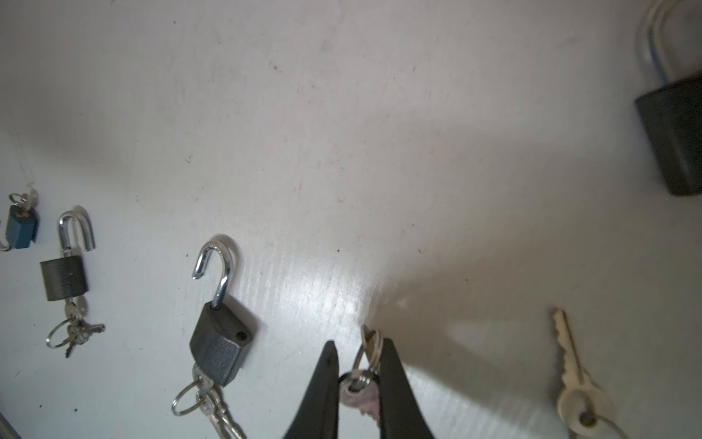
(1) What's the camera depth reading for the loose key at [569, 357]?
Solution: The loose key at [569, 357] lies at roughly 0.084 m from the camera.
(2) Please report the distance between the lens and the table at [342, 132].
Solution: Along the camera's viewing axis, the table at [342, 132] is 0.106 m out.
(3) depth of the surface at [67, 338]
Solution: The picture puts the surface at [67, 338] at a depth of 0.191 m.
(4) Checking: how far is the surface at [434, 161] from my camera right now?
Solution: From the viewpoint of this photo, the surface at [434, 161] is 0.095 m away.
